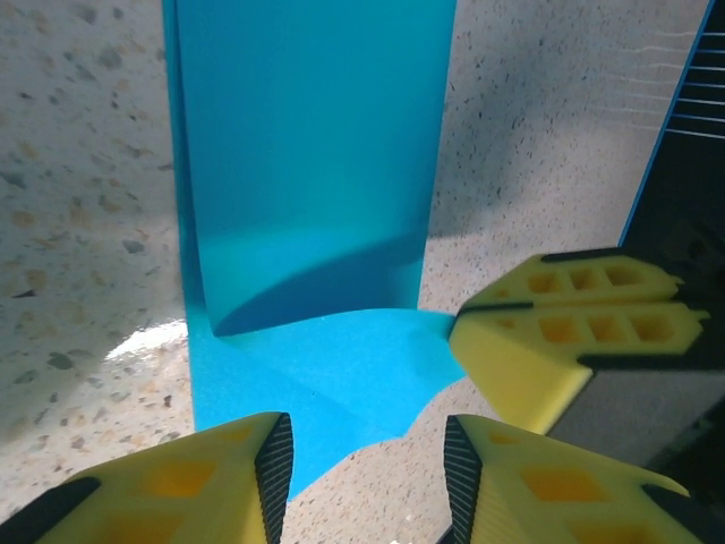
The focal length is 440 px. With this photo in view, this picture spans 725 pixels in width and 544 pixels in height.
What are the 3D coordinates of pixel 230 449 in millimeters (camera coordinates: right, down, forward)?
(-22, 29, 72)

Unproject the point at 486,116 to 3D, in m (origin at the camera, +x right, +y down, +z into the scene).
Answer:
(0.051, -0.064, 0.182)

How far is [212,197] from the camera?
0.100 m

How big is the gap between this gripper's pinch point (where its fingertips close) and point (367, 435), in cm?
11.0

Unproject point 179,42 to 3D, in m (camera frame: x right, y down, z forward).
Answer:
(-0.035, -0.044, 0.084)

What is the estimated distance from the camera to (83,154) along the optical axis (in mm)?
78

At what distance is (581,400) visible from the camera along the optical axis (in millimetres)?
114

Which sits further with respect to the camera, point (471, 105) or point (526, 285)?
point (471, 105)

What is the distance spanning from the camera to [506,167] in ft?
0.702

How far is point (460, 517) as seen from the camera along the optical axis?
81mm

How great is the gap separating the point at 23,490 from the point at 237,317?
0.184 feet

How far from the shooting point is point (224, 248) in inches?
4.22

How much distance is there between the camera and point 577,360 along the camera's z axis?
0.112m

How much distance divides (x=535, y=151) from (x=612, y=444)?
0.160 metres

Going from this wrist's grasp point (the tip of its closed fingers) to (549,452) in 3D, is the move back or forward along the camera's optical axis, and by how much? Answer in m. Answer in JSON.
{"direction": "back", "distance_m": 0.022}

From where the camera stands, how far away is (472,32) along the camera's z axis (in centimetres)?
15.5

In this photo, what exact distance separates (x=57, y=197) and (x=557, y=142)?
0.253 m

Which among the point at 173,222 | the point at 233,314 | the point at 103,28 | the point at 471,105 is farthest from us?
the point at 471,105

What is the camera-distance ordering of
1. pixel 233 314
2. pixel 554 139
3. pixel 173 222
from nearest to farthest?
pixel 173 222 → pixel 233 314 → pixel 554 139

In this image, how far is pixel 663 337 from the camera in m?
0.118

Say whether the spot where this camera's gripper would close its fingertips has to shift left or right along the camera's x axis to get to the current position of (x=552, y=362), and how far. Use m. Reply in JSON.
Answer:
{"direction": "right", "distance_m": 0.048}

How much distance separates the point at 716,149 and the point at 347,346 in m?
0.558

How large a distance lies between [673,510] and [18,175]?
109 mm

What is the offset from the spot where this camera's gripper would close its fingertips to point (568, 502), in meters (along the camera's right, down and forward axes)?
(0.026, -0.004, -0.035)

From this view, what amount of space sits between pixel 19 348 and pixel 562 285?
0.457 feet

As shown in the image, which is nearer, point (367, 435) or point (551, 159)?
point (367, 435)

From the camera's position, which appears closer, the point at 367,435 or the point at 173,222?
the point at 173,222
